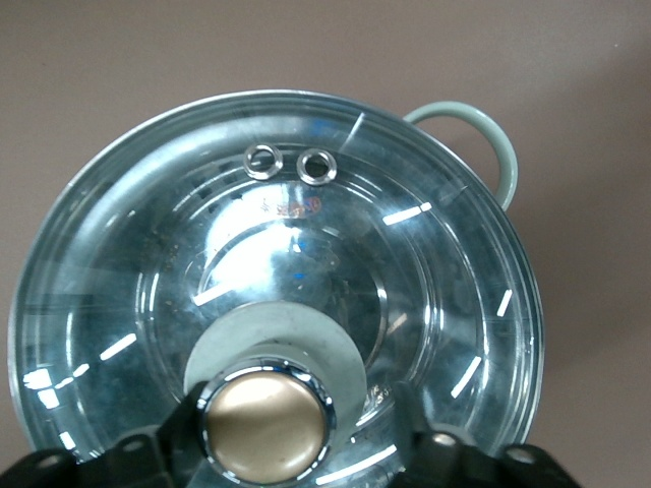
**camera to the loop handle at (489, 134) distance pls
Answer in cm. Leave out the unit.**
22.5

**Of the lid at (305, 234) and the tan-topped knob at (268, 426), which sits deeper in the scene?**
lid

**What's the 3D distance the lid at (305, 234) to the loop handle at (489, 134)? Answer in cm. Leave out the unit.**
12.3

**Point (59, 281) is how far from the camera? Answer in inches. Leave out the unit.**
7.1

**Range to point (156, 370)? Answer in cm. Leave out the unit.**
20.4

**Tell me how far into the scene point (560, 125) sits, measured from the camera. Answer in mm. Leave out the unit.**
312

